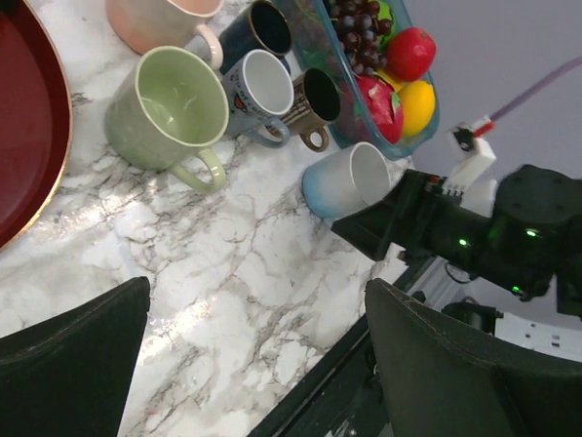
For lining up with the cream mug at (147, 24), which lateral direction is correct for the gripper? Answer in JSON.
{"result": "left"}

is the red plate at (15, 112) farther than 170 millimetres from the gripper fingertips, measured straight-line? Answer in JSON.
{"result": true}

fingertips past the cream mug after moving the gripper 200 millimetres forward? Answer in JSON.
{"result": false}

